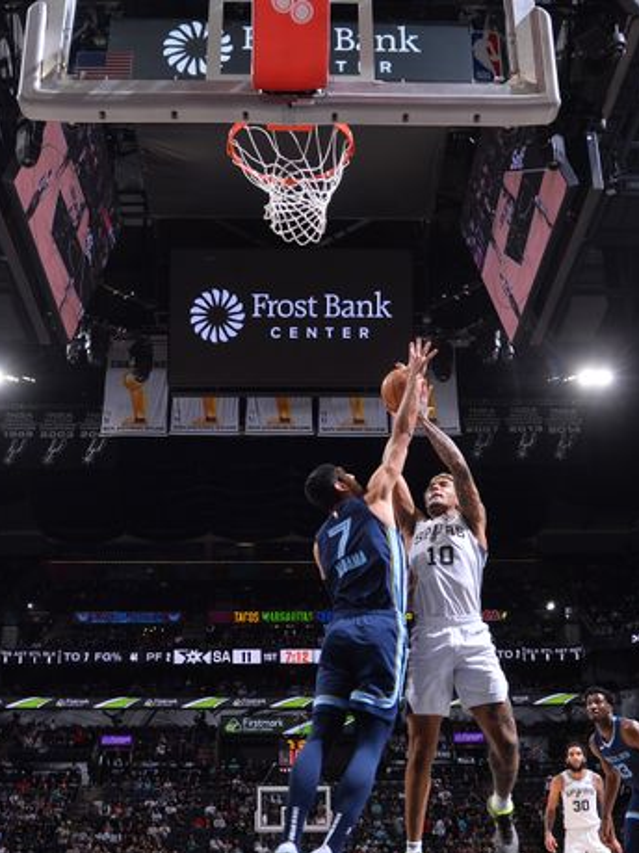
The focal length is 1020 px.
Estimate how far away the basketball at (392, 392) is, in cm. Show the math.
Endpoints: (402, 364), (389, 414)
Actual span ≈ 30.9 cm
Span in the image = √((402 − 389)² + (414 − 364)²) = 52 px
Depth = focal length × actual span / span in the image = 1020 × 30.9 / 52 = 606.1 cm
